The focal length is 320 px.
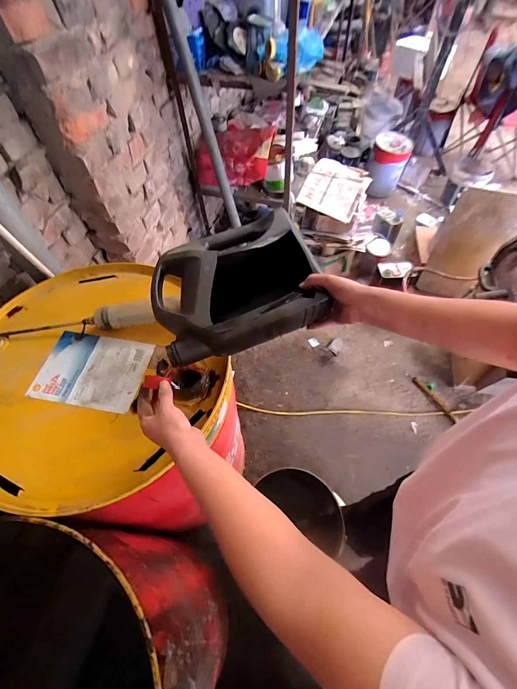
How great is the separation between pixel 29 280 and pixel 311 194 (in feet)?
3.954

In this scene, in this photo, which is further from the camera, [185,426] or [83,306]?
[83,306]

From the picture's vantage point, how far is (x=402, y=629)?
0.208m

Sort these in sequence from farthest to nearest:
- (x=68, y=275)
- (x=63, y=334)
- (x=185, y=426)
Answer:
1. (x=68, y=275)
2. (x=63, y=334)
3. (x=185, y=426)

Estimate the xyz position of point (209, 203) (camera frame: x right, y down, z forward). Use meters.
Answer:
(-0.271, -0.787, 1.765)

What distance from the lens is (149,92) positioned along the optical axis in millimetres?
1095

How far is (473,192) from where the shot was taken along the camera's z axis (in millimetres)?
1484

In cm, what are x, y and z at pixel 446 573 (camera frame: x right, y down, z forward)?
(12.1, 14.8, 20.4)

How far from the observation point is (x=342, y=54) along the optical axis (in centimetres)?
212.8

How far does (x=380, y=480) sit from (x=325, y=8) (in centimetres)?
202.1

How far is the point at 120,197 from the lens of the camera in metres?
0.931

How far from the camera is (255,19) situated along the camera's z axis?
3.352ft

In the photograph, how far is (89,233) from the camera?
100.1 centimetres

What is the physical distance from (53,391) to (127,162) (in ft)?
2.272

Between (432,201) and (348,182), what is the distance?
1.117m

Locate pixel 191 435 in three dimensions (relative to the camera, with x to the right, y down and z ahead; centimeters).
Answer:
(-9.3, 12.5, 43.8)

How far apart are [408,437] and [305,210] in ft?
3.893

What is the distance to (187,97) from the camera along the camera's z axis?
3.964 feet

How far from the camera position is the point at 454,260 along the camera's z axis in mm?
1614

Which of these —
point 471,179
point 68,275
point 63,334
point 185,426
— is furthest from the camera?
point 471,179

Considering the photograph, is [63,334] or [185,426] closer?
[185,426]

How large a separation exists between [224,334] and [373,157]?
2103mm

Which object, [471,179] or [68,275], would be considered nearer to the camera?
[68,275]
